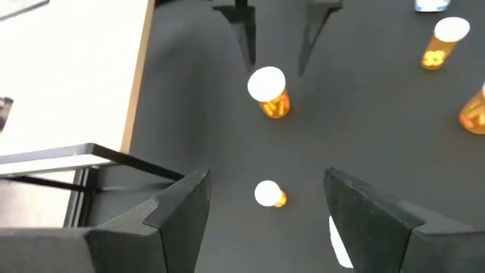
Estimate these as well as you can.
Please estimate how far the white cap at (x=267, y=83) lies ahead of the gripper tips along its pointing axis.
Estimated 209 mm.
